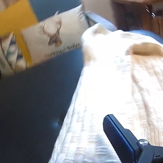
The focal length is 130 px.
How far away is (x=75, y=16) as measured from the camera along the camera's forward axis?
791mm

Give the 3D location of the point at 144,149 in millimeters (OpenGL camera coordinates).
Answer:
(42, -42, -66)

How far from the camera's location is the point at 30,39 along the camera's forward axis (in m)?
0.823

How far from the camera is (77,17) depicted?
2.597 ft

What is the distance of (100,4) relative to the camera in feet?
3.441

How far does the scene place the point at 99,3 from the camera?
1.043 meters

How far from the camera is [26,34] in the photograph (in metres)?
0.814

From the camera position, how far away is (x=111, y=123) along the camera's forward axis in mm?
101

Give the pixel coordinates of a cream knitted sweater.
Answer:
(126,97)

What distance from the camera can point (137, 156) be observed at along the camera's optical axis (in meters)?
0.066

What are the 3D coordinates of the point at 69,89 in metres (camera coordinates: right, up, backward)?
(-0.034, -0.023, -0.366)
